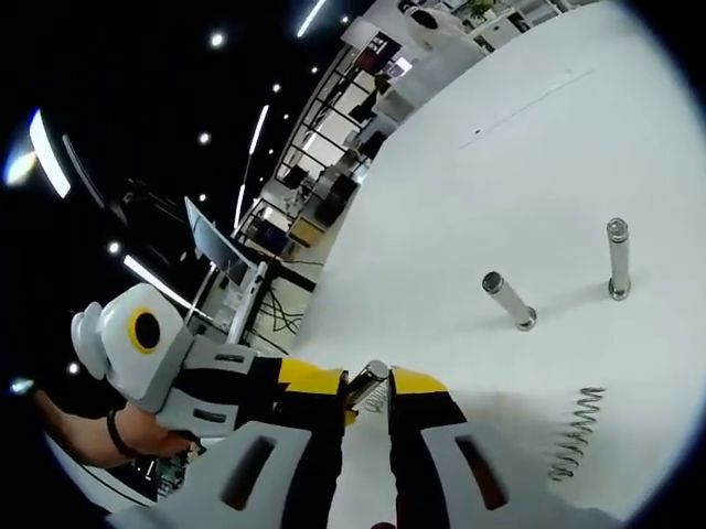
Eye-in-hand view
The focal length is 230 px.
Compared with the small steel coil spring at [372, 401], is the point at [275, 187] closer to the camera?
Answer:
No
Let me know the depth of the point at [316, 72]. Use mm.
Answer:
It's roughly 3883 mm from the lens.
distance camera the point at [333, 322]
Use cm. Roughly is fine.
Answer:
Maybe 40 cm.
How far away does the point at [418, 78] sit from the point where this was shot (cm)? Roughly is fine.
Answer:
77 cm from the camera.
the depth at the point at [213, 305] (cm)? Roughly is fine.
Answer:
About 521 cm.
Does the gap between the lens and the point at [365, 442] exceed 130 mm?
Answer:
Yes
